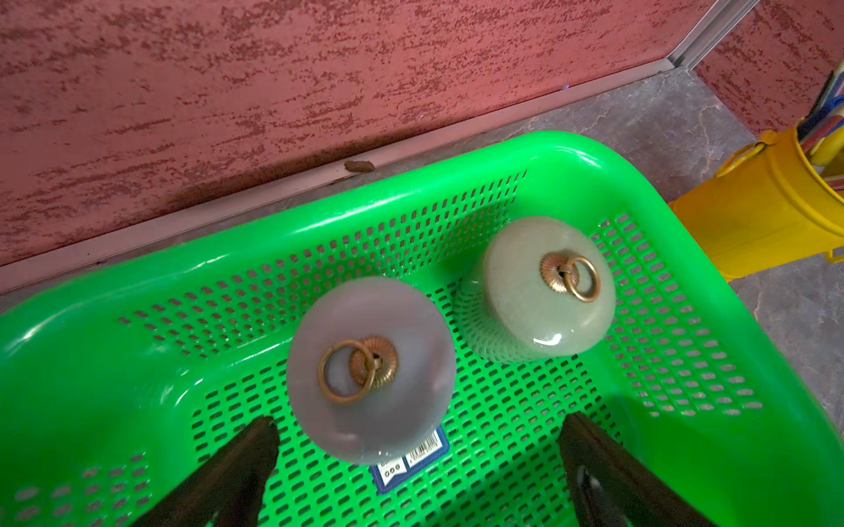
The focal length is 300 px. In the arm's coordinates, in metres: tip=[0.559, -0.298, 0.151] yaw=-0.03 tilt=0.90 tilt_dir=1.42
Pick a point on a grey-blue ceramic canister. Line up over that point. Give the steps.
Grey-blue ceramic canister: at (372, 369)
Going straight down, the gripper lands at: (406, 422)
Gap right in the picture ≈ -0.016 m
Gap up in the picture ≈ 0.020 m
Picture right, in the arm's axes = (cos(yaw), sin(yaw)) = (cos(-0.03), sin(-0.03)) = (1.000, -0.030)
Picture up, in the arm's axes = (-sin(yaw), cos(yaw)) = (0.030, 1.000)
Move = gap right · picture right + gap up · picture up = -0.016 · (1.000, -0.030) + 0.020 · (0.030, 1.000) = (-0.015, 0.020) m
Target = tip + move = (0.559, -0.298) + (-0.015, 0.020) = (0.544, -0.278) m
Length of the move = √((-0.015)² + 0.020²) = 0.025 m
Lined up already (within 0.02 m)? 0.025 ≥ 0.02, so no
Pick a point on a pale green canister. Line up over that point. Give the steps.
Pale green canister: at (543, 282)
Going straight down, the gripper lands at: (406, 422)
Gap right in the picture ≈ 0.073 m
Gap up in the picture ≈ 0.062 m
Picture right, in the arm's axes = (cos(yaw), sin(yaw)) = (cos(-0.03), sin(-0.03)) = (1.000, -0.030)
Picture up, in the arm's axes = (-sin(yaw), cos(yaw)) = (0.030, 1.000)
Move = gap right · picture right + gap up · picture up = 0.073 · (1.000, -0.030) + 0.062 · (0.030, 1.000) = (0.075, 0.060) m
Target = tip + move = (0.559, -0.298) + (0.075, 0.060) = (0.634, -0.238) m
Length of the move = √(0.075² + 0.060²) = 0.096 m
Lined up already (within 0.02 m)? 0.096 ≥ 0.02, so no
